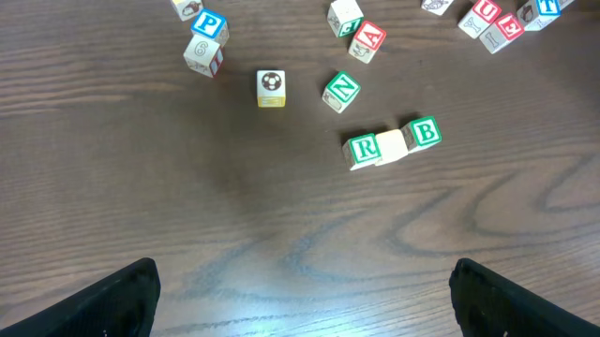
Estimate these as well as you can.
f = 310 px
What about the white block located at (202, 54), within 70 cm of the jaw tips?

Yes

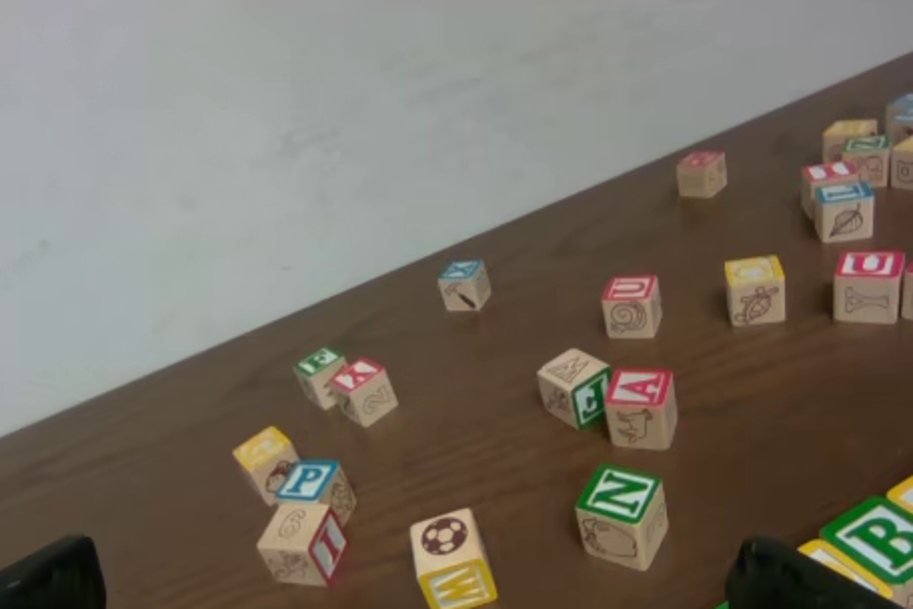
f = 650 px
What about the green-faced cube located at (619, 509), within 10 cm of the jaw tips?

No

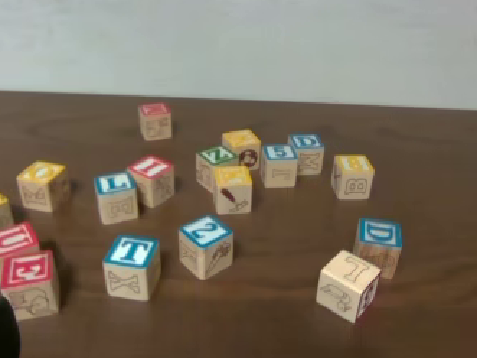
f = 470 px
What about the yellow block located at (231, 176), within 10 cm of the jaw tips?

No

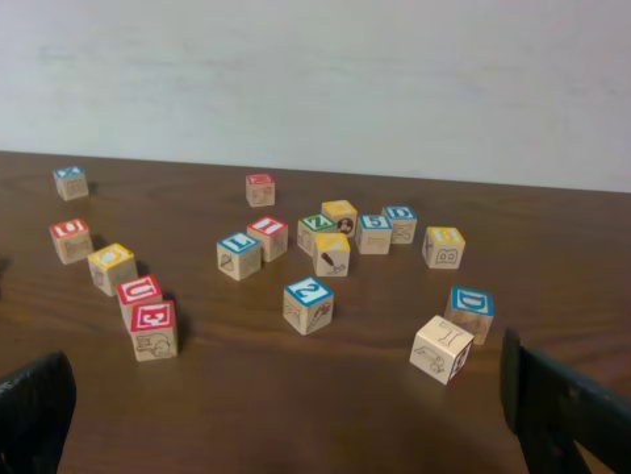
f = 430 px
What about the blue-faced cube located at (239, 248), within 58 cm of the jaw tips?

Yes

